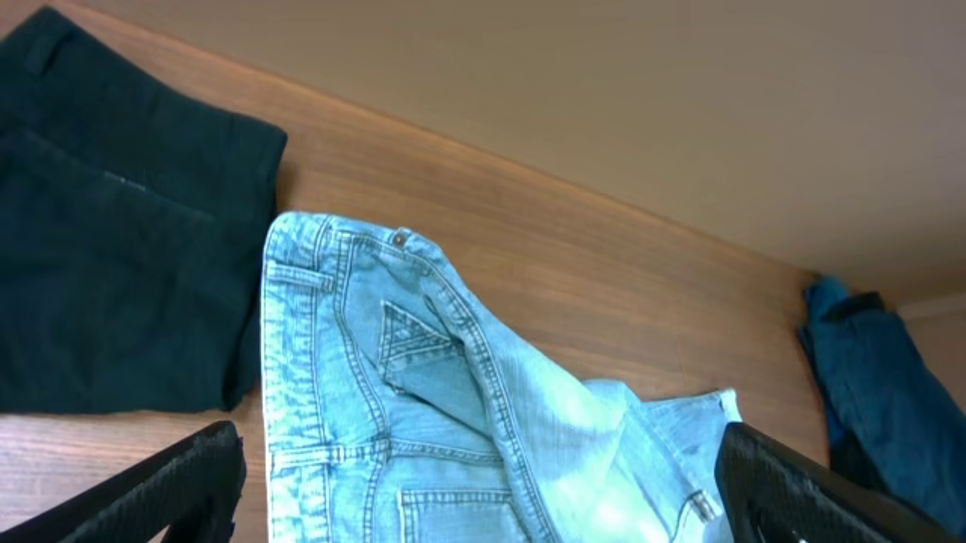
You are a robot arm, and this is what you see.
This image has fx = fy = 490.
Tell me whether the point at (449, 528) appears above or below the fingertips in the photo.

Below

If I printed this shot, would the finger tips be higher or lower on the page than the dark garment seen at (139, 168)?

Lower

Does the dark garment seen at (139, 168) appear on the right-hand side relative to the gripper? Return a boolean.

False

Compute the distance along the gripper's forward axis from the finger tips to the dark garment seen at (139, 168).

~0.287 m

